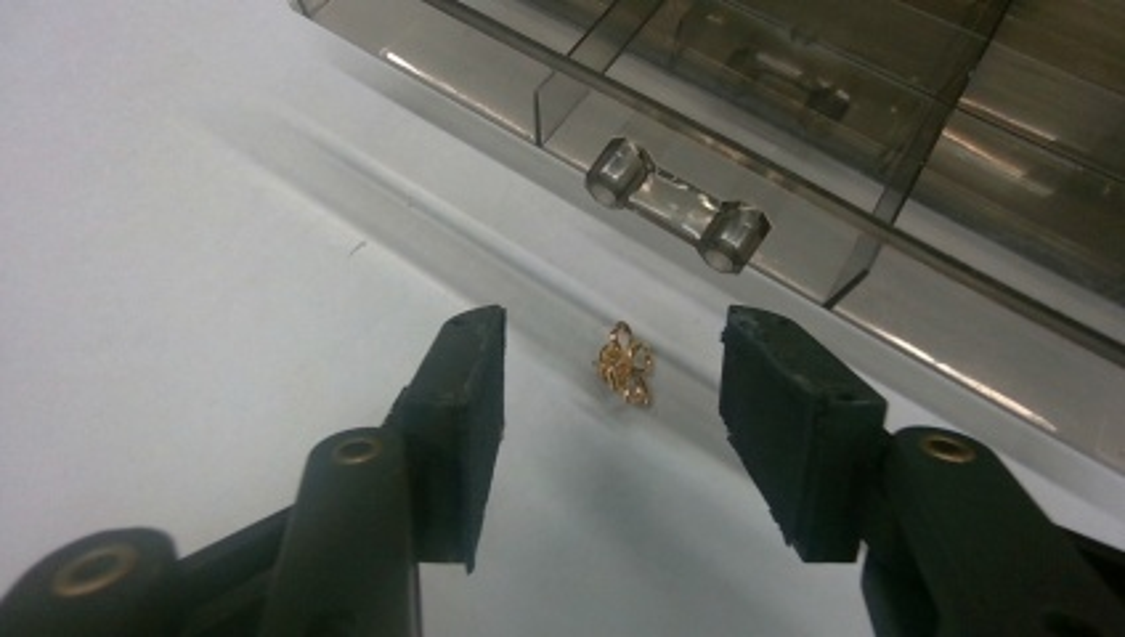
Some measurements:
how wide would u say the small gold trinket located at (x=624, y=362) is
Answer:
1.6 cm
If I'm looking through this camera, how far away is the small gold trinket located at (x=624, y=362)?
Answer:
13.5 cm
